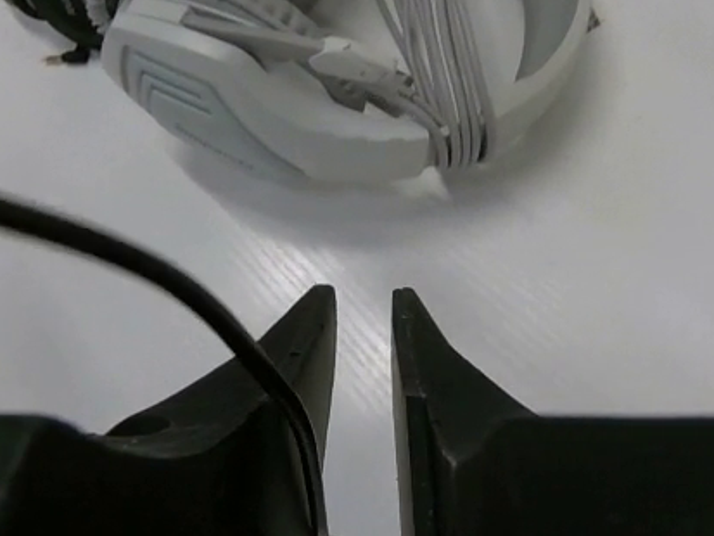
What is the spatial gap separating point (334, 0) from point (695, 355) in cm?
25.7

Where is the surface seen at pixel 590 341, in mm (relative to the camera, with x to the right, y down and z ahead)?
(94, 29, 272)

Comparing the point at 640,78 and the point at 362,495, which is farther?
the point at 640,78

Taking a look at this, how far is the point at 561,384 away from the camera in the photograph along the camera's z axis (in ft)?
0.879

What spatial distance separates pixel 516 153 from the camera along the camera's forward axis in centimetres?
31.1

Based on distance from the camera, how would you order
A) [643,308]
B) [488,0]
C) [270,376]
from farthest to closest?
1. [488,0]
2. [643,308]
3. [270,376]

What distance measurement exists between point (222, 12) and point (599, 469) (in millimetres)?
251

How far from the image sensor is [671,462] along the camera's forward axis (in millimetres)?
32

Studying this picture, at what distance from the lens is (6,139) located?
0.379m

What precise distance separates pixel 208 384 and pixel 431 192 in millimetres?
232

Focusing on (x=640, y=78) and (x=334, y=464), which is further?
(x=640, y=78)

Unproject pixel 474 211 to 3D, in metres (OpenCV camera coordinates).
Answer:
(0.053, -0.026, 0.304)

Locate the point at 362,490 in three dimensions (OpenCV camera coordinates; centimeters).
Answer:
(0.2, 8.5, 26.9)

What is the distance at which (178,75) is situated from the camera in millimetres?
261

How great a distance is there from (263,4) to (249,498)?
22.5cm

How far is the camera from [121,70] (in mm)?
282

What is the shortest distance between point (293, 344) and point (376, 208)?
0.694 ft

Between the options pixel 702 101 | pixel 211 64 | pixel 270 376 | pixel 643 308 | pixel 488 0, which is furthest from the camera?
pixel 488 0

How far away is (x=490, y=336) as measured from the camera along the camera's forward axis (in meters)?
0.281

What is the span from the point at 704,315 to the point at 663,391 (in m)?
0.036

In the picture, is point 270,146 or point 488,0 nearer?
point 270,146

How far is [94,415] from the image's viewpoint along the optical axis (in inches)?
11.99

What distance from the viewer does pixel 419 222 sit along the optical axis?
1.010ft
